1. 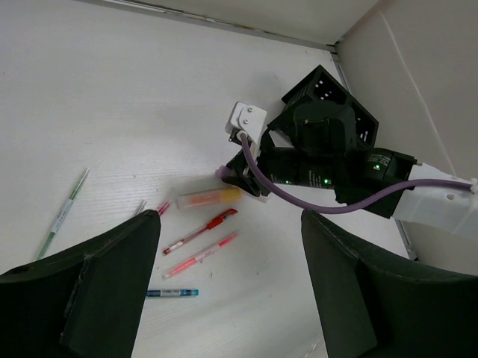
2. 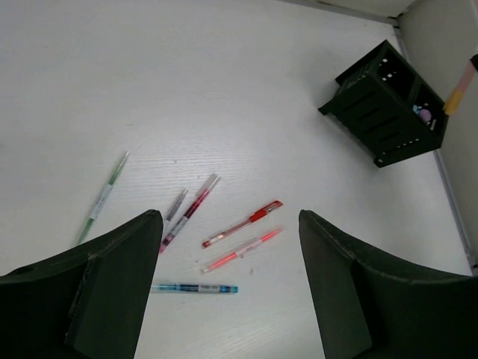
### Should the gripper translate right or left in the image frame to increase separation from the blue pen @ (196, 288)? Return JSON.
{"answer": "right"}

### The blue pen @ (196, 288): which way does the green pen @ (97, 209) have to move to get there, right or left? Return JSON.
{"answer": "right"}

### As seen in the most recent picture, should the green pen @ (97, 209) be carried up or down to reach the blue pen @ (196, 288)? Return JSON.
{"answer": "down"}

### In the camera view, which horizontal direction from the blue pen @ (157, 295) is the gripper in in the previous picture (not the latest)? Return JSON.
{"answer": "right"}

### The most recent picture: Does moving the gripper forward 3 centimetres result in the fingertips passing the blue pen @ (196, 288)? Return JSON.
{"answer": false}

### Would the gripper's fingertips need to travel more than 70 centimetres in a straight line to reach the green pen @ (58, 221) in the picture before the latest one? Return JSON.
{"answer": false}

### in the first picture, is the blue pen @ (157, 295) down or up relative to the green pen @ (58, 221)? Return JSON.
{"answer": "down"}

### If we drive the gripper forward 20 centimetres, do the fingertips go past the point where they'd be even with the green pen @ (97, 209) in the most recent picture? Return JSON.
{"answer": true}

